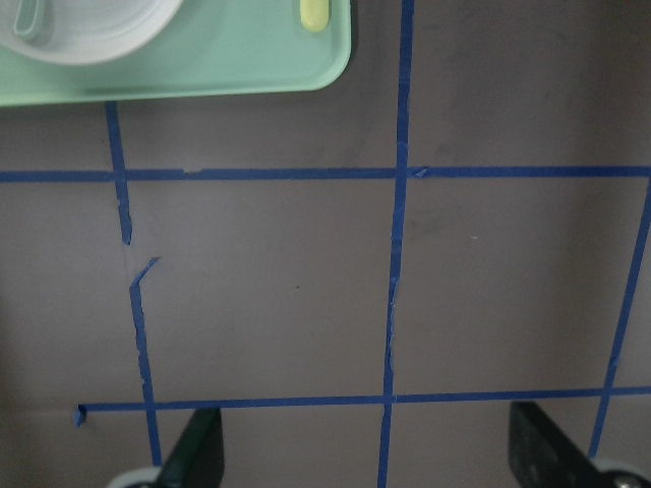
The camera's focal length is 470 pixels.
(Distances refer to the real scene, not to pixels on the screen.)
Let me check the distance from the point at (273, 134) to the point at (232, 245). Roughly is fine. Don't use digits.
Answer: eleven centimetres
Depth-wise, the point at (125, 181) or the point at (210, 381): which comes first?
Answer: the point at (125, 181)
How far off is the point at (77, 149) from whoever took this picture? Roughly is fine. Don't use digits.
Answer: thirty-nine centimetres
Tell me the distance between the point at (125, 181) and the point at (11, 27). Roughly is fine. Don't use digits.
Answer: fourteen centimetres
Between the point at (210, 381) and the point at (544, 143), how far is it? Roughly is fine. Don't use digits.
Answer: thirty-nine centimetres
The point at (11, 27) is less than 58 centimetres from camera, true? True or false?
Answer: true
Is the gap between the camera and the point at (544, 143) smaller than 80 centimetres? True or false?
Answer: true
